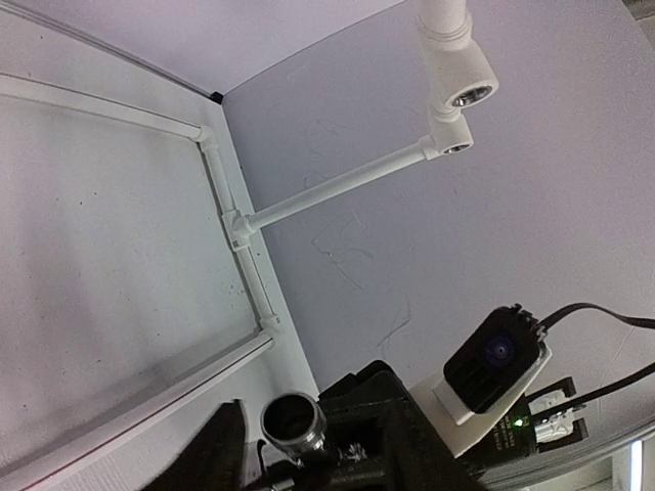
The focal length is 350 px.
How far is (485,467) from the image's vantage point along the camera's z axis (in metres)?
0.19

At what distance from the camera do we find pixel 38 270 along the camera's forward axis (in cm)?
26.0

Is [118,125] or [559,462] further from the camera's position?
[559,462]

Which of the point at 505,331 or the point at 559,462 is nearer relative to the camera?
the point at 505,331

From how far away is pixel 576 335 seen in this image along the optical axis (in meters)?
0.53

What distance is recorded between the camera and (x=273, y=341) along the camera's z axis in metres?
0.57

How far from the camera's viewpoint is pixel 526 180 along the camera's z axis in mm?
564

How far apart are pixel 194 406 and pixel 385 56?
708 mm

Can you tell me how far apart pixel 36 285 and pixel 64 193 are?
0.375 feet

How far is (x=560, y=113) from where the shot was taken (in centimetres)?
53.2

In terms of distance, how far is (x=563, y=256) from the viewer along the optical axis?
0.54m

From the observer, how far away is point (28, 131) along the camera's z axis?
0.28 meters

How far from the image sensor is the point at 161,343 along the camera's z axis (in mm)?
376

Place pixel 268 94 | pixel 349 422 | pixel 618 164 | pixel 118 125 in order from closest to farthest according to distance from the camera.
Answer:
pixel 349 422 < pixel 118 125 < pixel 618 164 < pixel 268 94

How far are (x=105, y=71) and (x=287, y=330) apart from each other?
560 millimetres

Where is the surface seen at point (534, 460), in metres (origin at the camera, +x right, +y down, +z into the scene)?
(0.462, 0.474, 0.541)

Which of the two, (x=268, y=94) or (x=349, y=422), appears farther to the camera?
(x=268, y=94)

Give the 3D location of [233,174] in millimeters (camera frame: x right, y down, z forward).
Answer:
(-171, -131, 682)

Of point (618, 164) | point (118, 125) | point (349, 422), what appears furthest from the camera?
point (618, 164)

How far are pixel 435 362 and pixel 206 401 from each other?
17.14 inches

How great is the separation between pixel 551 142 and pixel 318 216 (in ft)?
1.60

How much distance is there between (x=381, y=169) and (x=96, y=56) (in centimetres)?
46.4

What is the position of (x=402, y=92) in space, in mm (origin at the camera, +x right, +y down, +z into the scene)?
(167, -292, 640)
